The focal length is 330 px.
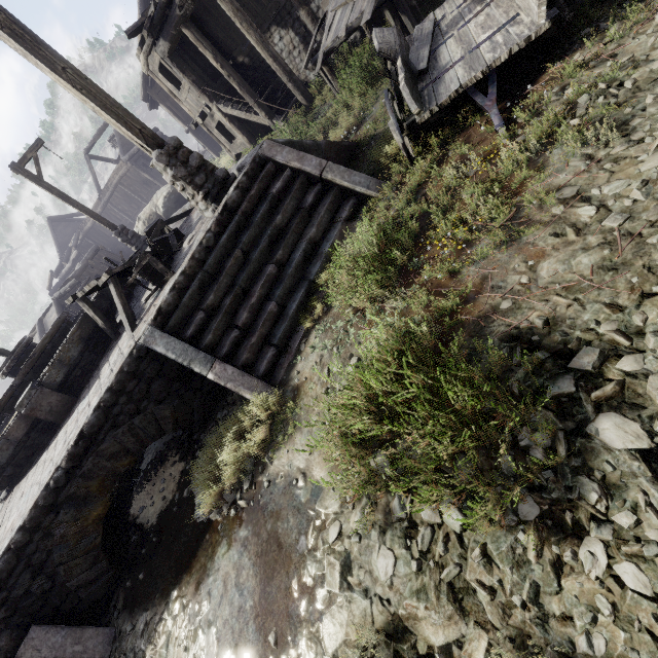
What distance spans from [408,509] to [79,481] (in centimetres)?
469

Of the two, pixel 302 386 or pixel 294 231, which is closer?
pixel 302 386

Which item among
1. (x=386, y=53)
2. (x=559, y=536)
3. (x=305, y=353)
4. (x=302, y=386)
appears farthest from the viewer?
(x=386, y=53)

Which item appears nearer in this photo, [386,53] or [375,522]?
[375,522]

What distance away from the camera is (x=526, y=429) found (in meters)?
2.23

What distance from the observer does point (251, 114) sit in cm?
1334

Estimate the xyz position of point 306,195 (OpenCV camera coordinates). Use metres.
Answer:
(-0.38, -2.27, 5.60)

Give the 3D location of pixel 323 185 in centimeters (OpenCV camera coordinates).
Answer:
(-10, -246, 564)

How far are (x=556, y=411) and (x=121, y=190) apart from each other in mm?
36487

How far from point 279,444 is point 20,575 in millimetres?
3945

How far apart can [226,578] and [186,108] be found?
60.6 feet

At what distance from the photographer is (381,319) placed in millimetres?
3799

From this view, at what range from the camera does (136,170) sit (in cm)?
2856

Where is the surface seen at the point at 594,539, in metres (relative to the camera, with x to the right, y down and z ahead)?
(1.44, 1.14, 1.78)

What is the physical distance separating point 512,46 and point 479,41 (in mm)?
785

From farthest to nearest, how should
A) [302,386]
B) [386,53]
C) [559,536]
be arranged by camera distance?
[386,53]
[302,386]
[559,536]

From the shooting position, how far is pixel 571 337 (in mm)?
2354

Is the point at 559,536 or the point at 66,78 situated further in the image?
the point at 66,78

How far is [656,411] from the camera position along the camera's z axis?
186 centimetres

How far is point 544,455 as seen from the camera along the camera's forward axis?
2.11 m

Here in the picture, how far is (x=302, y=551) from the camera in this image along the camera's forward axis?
3047mm

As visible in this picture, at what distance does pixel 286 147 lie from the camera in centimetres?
560

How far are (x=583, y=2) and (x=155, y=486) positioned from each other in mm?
9426
